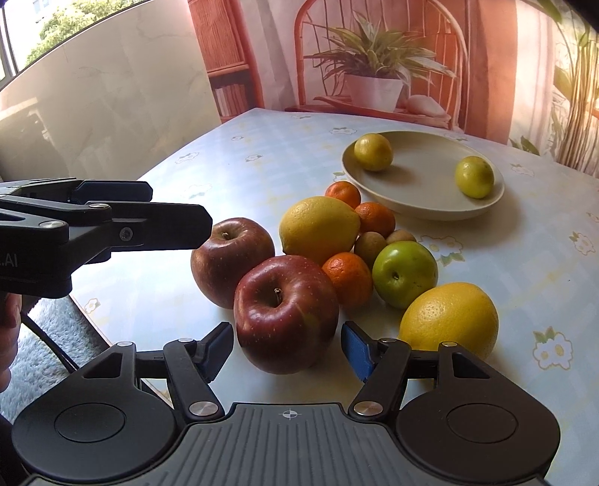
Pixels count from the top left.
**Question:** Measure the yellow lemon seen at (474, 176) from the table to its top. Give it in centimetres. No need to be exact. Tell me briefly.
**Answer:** I'd say 5 cm.

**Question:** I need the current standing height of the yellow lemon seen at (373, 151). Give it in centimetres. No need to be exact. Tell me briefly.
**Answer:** It stands 5 cm high.

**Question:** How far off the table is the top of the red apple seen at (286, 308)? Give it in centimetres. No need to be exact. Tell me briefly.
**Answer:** Its top is 7 cm up.

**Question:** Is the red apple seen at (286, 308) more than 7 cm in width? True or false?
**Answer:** False

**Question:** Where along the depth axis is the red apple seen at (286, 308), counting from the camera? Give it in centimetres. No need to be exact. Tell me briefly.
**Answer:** The camera is 12 cm from the red apple seen at (286, 308).

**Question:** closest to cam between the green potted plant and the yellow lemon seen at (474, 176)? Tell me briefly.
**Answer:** The yellow lemon is the nearer one.

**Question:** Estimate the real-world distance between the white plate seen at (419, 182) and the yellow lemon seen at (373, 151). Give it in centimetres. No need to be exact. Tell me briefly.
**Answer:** The distance is about 6 cm.

